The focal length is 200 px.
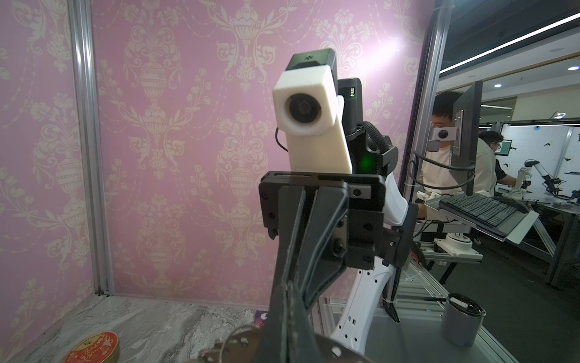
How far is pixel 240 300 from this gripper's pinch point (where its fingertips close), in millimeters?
780

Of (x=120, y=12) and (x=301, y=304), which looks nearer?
(x=301, y=304)

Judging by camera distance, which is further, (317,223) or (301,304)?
(317,223)

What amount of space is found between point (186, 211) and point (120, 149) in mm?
279

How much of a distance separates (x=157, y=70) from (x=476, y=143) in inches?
33.47

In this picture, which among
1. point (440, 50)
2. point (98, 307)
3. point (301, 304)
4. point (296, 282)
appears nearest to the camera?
point (301, 304)

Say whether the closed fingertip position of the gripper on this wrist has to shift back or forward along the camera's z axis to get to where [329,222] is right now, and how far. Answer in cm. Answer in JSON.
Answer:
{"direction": "forward", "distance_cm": 3.3}

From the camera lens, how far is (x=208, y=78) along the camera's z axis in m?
0.618

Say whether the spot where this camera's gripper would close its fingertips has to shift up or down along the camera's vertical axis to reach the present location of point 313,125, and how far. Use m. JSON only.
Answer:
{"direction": "up", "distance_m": 0.081}

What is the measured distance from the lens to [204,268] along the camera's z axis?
0.734m

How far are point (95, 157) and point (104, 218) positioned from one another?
0.643 feet

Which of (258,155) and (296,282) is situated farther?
(258,155)

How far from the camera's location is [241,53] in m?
0.603

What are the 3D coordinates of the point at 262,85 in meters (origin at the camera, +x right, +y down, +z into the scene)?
(-0.076, -0.263, 0.619)

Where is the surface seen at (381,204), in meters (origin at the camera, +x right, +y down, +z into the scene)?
(0.071, 0.018, 0.154)

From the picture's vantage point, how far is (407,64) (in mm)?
600

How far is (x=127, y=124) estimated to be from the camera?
2.115 ft

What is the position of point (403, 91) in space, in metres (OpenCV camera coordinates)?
(0.350, -0.244, 0.614)

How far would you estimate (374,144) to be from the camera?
0.876 ft

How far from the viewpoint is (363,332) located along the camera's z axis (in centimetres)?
39.7

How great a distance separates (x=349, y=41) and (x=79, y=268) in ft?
3.503

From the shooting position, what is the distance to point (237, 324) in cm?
61.7

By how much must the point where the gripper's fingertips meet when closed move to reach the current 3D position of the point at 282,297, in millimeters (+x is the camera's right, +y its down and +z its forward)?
(-1, -6, -12)

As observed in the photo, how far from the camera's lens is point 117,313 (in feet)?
2.041

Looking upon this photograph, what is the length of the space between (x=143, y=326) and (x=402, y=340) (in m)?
0.764

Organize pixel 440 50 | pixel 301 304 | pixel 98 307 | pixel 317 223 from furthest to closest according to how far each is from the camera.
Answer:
pixel 98 307
pixel 440 50
pixel 317 223
pixel 301 304

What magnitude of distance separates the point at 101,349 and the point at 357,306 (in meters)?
0.605
